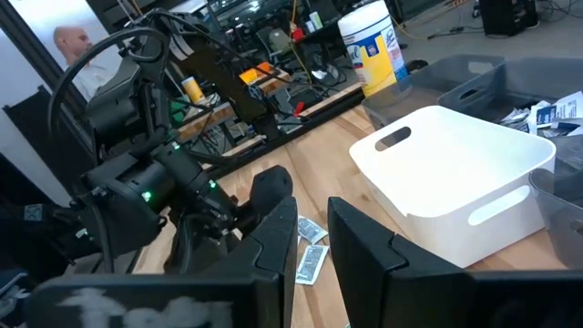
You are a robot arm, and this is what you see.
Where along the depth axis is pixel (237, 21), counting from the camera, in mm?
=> Around 3541 millimeters.
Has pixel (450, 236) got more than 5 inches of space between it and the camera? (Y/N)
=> Y
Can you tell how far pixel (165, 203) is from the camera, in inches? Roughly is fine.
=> Around 11 inches.
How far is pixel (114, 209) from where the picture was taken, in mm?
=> Estimated at 248 millimeters.
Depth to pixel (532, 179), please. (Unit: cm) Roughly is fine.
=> Roughly 23 centimeters from the viewpoint.
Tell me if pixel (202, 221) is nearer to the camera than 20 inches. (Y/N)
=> Y
